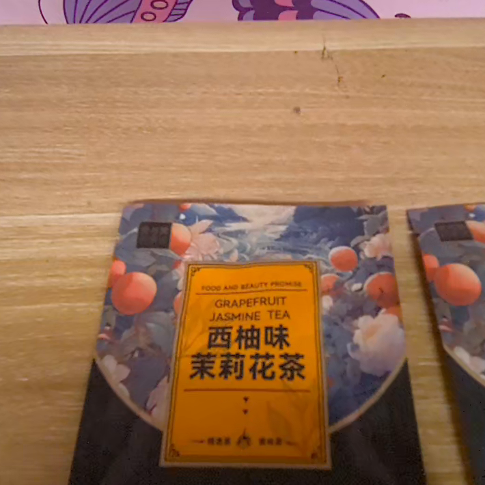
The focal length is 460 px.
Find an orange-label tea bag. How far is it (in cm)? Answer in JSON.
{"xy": [246, 415], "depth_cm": 10.8}
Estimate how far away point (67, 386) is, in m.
0.12
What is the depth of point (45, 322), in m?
0.12
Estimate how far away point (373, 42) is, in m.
0.19
